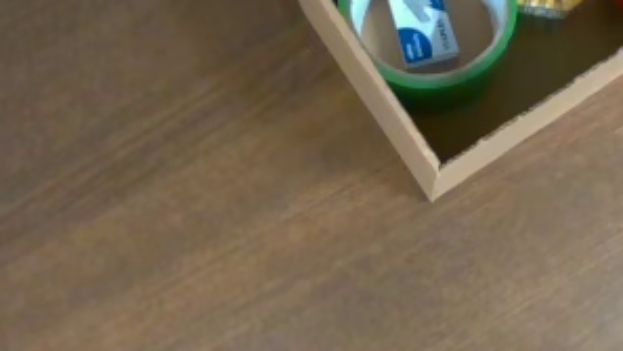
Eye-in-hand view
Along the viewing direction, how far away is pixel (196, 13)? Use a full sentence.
The z-distance from the camera to pixel (196, 13) is 41.3 centimetres.

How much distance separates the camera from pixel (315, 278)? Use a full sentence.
From the viewpoint of this photo, pixel (315, 278) is 37.8 centimetres away.

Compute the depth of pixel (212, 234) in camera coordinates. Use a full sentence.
The range from the camera to pixel (212, 234) is 39.1 centimetres.

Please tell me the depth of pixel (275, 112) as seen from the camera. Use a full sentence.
From the look of it, pixel (275, 112) is 39.6 centimetres from the camera.

